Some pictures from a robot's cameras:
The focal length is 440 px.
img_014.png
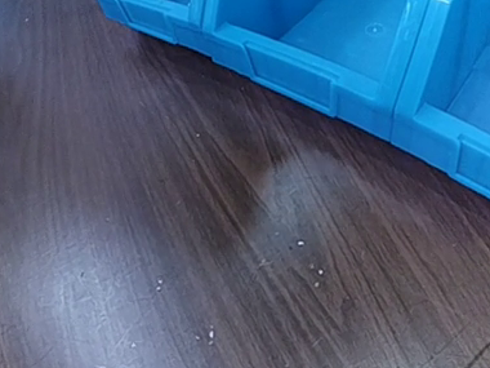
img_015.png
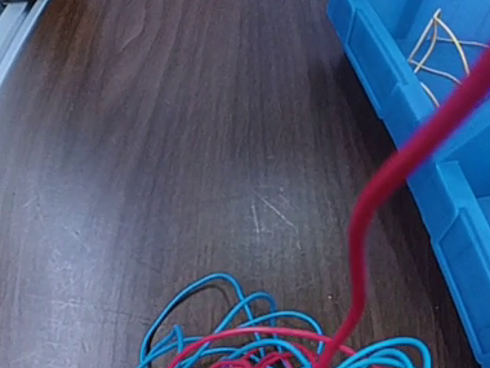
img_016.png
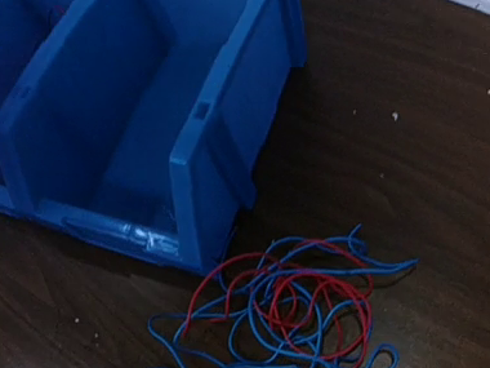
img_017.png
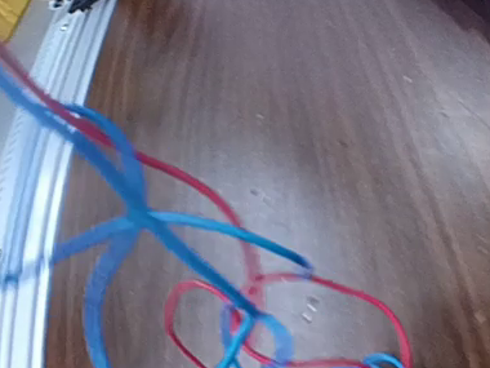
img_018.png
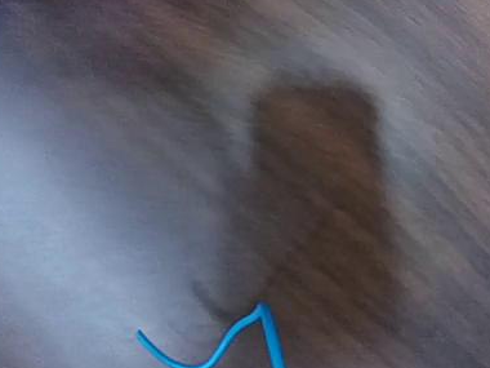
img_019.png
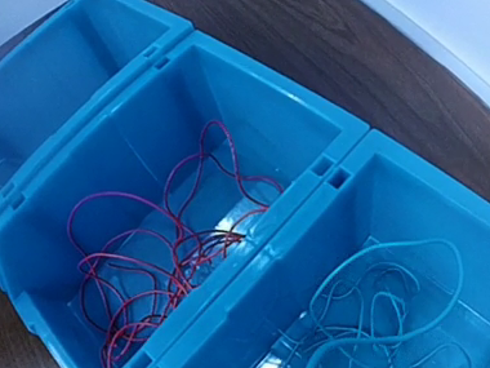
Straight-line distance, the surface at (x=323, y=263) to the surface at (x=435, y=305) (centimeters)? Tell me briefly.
Best guess: 9.2 cm.
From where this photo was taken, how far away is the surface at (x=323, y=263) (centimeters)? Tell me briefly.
I'd say 26.4 cm.
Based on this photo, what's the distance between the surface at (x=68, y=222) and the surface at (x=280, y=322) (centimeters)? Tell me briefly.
Around 16.5 cm, point to point.
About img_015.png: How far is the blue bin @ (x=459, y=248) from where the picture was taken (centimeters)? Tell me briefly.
Close to 19.6 cm.
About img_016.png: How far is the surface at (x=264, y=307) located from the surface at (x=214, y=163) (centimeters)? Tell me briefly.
About 10.1 cm.
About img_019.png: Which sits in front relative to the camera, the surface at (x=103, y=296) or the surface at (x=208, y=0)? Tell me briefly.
The surface at (x=103, y=296) is nearer.
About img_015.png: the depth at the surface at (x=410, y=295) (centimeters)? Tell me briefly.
The surface at (x=410, y=295) sits about 22.4 cm away.
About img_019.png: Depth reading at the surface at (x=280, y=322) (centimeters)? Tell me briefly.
Approximately 26.9 cm.
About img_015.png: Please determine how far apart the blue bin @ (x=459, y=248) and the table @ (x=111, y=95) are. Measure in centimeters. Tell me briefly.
Straight line: 23.4 cm.
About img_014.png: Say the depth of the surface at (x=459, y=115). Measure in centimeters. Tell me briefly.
Close to 27.8 cm.
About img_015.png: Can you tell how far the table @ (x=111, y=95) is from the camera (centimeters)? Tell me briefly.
It's 28.6 cm away.
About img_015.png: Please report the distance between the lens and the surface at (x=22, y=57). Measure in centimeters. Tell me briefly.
Depth: 30.4 cm.
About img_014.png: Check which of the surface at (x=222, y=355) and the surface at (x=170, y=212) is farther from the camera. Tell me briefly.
the surface at (x=170, y=212)
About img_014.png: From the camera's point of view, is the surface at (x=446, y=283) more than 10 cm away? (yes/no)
Yes.
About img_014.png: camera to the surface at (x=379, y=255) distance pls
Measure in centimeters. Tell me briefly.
Looks like 24.2 cm.
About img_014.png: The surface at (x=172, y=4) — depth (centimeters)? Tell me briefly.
Its depth is about 32.1 cm.
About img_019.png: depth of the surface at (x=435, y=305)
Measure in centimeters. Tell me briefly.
Roughly 27.7 cm.
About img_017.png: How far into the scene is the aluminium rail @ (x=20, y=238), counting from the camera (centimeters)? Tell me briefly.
31.5 cm.
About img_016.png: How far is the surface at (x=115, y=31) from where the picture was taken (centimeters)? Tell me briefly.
33.8 cm from the camera.
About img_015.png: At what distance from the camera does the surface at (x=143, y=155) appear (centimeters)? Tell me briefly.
The depth is 26.2 cm.
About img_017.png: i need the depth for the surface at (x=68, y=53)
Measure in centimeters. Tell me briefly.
Roughly 42.3 cm from the viewpoint.
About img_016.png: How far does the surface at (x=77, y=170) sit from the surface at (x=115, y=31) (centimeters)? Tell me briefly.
The distance is about 11.7 cm.
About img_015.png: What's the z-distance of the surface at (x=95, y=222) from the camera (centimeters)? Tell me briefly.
Somewhere near 23.6 cm.
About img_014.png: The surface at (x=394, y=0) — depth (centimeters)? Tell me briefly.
The camera is 35.8 cm from the surface at (x=394, y=0).
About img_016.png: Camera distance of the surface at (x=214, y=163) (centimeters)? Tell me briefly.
Roughly 25.4 cm.
